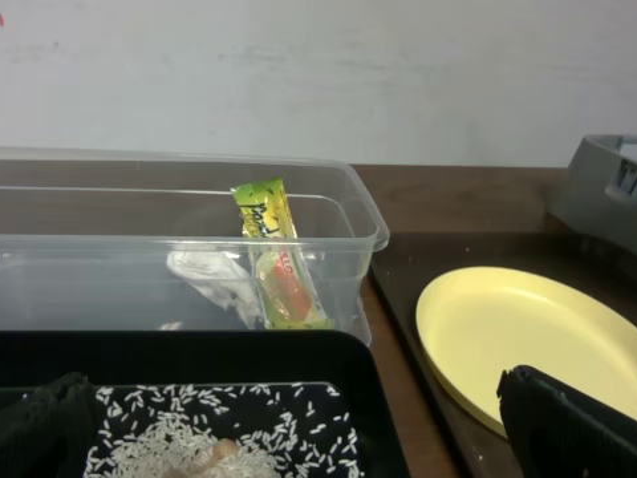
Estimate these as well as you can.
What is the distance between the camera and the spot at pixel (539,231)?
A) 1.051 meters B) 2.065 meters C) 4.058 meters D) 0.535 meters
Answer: D
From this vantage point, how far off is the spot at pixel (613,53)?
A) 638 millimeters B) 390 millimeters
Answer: A
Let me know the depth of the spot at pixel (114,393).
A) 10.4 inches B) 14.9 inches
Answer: A
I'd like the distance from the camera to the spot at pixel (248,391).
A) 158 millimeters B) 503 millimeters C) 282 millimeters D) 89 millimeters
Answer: C
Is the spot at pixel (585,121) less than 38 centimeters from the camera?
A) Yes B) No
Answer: B
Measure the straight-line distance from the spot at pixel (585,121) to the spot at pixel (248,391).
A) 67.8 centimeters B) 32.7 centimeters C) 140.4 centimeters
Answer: A
